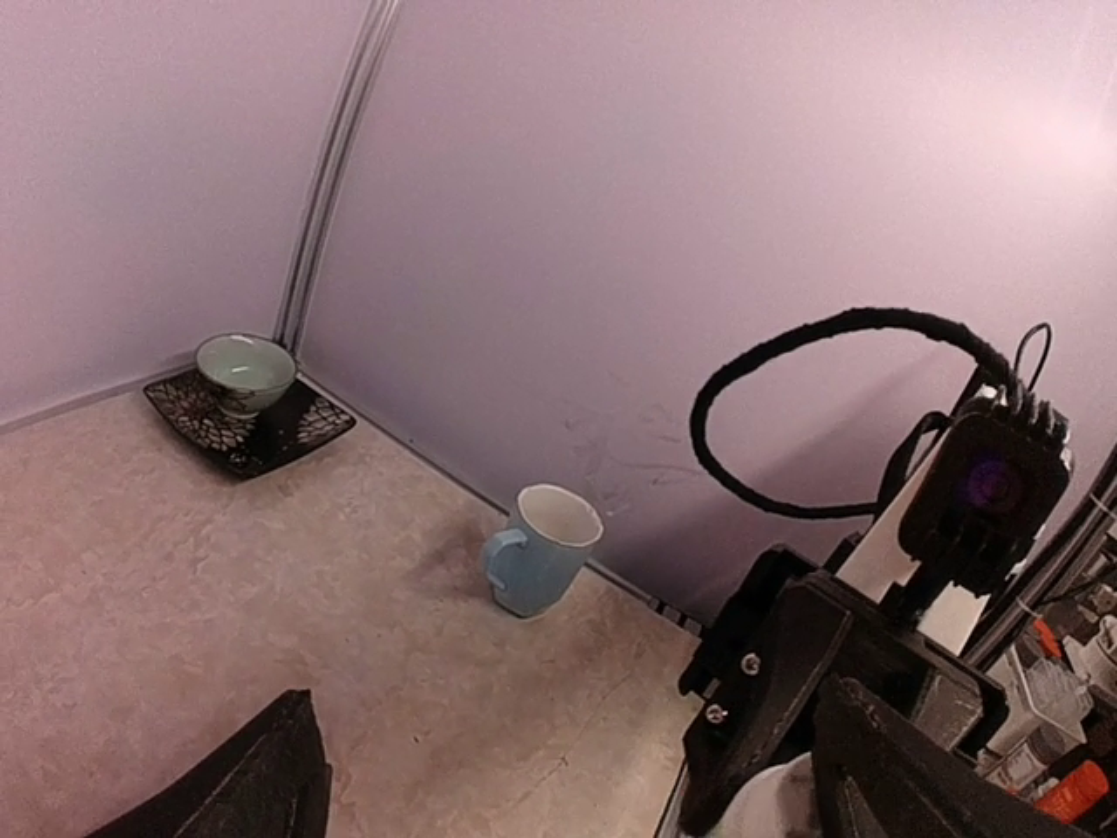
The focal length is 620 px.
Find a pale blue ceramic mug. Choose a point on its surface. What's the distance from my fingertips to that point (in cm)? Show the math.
Where the fingertips would meet: at (568, 725), depth ≈ 9.4 cm
Pale blue ceramic mug: at (541, 552), depth ≈ 52.0 cm
Forward = object depth − fingertip depth = 52.0 − 9.4 = 42.6 cm
Right of the fingertips ≈ -1.7 cm
Down from the fingertips ≈ 6.3 cm
Distance = √(forward² + right² + down²) = √(42.6² + (-1.7)² + 6.3²) = 43.1 cm
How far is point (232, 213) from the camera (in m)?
0.66
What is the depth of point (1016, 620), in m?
0.55
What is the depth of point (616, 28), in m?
0.57
